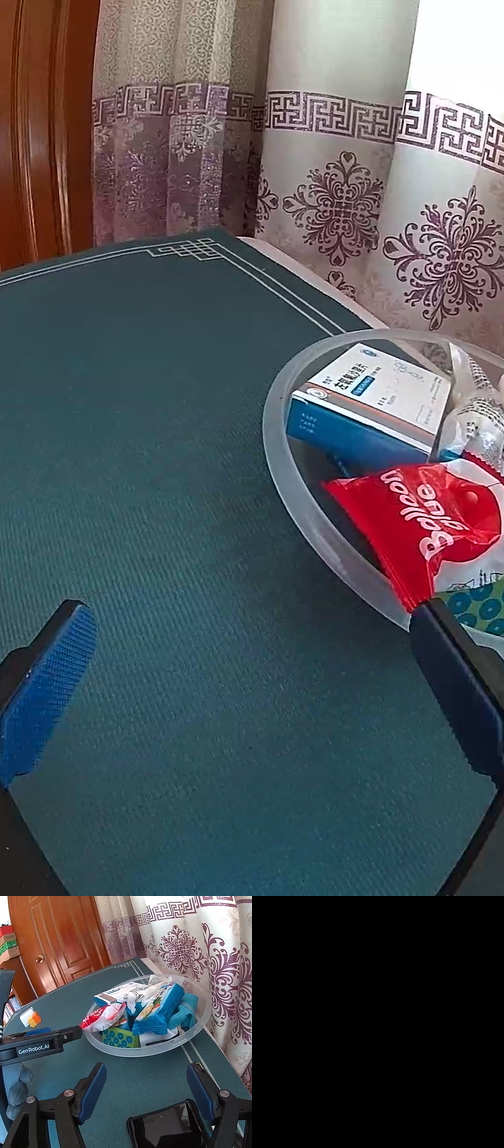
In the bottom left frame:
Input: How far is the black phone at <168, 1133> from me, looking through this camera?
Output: about 10.3 cm
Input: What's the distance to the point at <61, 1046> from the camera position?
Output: about 13.6 cm
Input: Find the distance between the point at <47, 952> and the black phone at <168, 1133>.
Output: about 127.8 cm
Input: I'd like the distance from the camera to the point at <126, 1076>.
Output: about 18.2 cm
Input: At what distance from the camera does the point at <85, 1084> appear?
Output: about 8.6 cm
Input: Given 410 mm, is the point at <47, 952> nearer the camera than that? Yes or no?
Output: no
